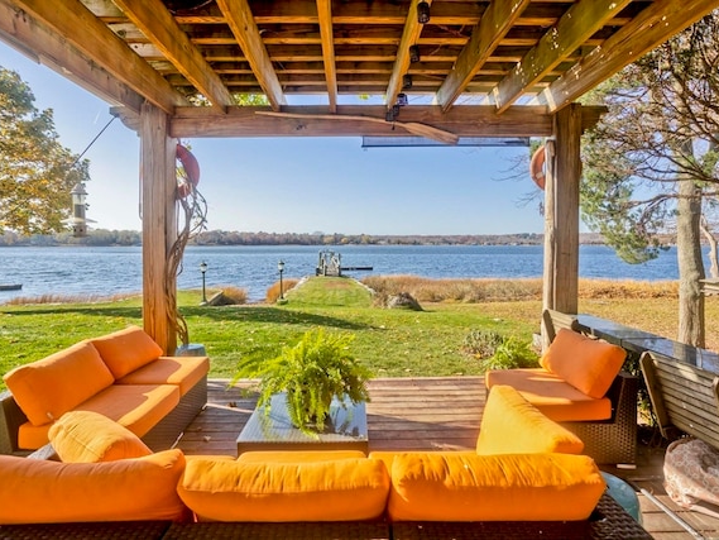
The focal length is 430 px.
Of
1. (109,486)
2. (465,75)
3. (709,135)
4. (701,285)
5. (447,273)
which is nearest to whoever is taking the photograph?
(109,486)

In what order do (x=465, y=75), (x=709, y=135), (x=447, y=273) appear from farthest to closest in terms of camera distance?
(x=447, y=273), (x=709, y=135), (x=465, y=75)

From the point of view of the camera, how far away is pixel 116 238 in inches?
804

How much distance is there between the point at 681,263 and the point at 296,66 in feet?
21.8

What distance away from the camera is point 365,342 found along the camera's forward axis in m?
6.49

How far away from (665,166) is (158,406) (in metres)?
6.05

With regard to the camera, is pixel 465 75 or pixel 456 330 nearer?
pixel 465 75

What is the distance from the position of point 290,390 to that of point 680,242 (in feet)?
22.8

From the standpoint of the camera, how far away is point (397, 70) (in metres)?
3.24

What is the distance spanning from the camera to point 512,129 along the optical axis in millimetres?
4155

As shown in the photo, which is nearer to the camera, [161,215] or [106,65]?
[106,65]

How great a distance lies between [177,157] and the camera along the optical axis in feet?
14.3

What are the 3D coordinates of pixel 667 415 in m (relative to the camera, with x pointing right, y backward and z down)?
(1.87, -2.64, 0.88)

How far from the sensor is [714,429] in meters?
2.24

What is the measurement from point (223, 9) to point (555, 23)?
2.08 metres

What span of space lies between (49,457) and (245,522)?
1018mm

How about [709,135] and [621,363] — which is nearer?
[621,363]

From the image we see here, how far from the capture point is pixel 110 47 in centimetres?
289

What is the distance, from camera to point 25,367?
2.42 meters

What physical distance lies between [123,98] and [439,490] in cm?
401

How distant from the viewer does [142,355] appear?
3.47 metres

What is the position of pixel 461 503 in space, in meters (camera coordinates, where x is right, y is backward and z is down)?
(0.28, -1.20, 0.65)

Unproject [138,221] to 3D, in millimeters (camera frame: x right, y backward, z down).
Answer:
(-2076, -4067, -450)
